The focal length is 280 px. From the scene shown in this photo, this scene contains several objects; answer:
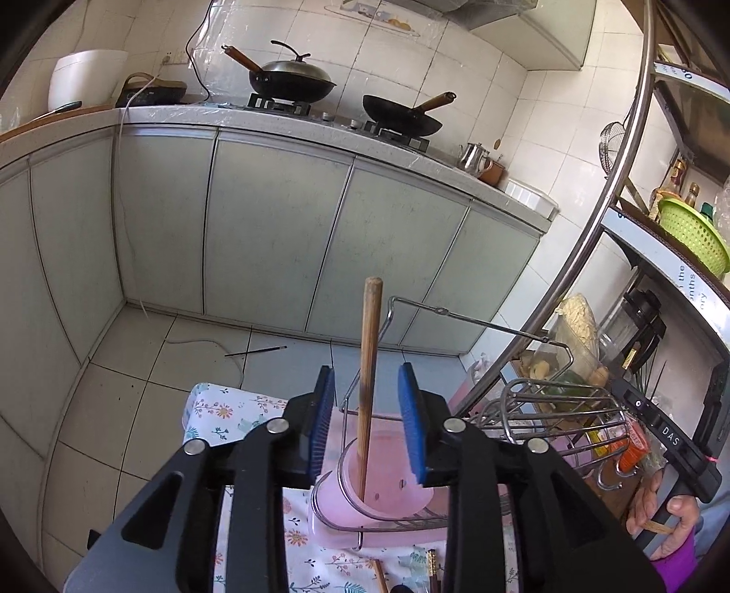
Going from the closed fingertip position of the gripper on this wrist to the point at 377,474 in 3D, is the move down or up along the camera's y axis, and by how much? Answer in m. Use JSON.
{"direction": "down", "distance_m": 0.073}

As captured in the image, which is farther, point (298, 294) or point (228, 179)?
point (298, 294)

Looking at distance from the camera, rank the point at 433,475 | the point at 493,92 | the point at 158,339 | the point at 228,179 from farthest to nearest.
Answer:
the point at 493,92, the point at 158,339, the point at 228,179, the point at 433,475

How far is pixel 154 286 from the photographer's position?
2.661 feet

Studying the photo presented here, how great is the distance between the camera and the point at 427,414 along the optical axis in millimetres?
86

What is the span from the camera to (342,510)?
155 mm

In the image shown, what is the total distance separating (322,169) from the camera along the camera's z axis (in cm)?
69.7

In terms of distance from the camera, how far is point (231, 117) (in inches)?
21.66

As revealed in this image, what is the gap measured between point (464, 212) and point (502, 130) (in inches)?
31.42

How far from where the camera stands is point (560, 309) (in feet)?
1.45

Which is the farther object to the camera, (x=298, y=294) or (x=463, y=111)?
(x=463, y=111)

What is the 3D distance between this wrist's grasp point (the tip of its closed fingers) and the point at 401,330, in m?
1.00

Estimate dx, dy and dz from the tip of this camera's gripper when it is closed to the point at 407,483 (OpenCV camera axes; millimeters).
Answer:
(26, 80, 19)

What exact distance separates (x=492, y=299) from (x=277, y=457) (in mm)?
1156

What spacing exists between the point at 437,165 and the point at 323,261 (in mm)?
453

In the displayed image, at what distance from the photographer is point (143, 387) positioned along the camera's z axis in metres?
0.66

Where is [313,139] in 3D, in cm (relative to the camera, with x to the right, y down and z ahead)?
(-13.5, -41.7, 63.4)

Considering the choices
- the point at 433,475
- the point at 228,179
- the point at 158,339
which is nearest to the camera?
the point at 433,475

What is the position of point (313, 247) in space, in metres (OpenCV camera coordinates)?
(-0.160, -0.164, 0.834)

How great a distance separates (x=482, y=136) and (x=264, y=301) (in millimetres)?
1290

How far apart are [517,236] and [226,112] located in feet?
3.36

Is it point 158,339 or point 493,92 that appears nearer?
point 158,339

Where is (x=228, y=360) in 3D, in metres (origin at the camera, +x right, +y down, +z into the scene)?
(-0.481, 0.209, 0.891)

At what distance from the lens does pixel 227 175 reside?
0.65 m

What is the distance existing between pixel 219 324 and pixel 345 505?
3.349 ft

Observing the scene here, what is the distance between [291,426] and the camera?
0.08 meters

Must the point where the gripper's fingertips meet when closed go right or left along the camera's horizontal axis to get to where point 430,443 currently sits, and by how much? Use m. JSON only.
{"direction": "right", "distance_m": 0.019}
